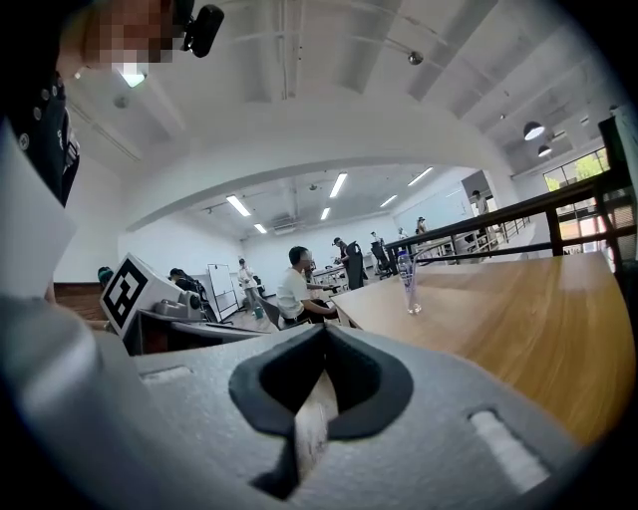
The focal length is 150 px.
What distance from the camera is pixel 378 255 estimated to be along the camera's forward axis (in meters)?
4.164

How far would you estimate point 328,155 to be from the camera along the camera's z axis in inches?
67.72

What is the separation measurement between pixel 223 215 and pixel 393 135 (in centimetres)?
497.6

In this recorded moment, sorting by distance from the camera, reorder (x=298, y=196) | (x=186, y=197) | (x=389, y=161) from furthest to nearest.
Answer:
1. (x=298, y=196)
2. (x=389, y=161)
3. (x=186, y=197)

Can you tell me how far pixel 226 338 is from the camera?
0.105m

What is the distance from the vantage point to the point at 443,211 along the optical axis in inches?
173.26

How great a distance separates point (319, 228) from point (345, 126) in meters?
3.986

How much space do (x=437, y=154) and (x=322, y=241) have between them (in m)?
4.286

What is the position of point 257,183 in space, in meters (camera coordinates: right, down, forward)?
(-0.828, -0.878, 1.789)

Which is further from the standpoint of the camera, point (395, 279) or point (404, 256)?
point (395, 279)

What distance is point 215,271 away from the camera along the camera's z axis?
13.298ft

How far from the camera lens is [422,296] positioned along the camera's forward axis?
58.5 centimetres

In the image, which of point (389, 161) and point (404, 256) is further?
point (389, 161)

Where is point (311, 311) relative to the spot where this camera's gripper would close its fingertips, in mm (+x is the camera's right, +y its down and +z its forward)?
(-103, 642, 1551)

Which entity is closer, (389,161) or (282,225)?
(389,161)

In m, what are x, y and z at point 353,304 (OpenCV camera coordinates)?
(0.177, 0.294, 0.791)

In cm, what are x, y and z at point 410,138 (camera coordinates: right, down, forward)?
(147.5, -185.8, 194.2)

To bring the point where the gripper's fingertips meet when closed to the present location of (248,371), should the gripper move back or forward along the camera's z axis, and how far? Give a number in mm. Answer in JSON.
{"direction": "back", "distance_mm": 57}

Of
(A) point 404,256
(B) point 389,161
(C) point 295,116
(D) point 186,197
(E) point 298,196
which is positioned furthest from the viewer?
(E) point 298,196

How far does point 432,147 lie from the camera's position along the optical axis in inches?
79.29

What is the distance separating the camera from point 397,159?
77.13 inches

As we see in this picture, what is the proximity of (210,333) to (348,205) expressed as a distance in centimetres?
571.7

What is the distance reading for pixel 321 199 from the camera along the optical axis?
531.6 centimetres

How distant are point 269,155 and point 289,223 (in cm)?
393.0

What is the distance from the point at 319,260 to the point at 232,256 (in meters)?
3.357

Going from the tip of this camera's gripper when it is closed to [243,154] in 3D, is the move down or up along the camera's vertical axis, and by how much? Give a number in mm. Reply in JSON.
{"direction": "up", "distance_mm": 1256}

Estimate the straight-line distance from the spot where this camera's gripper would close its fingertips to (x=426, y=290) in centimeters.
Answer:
74.3
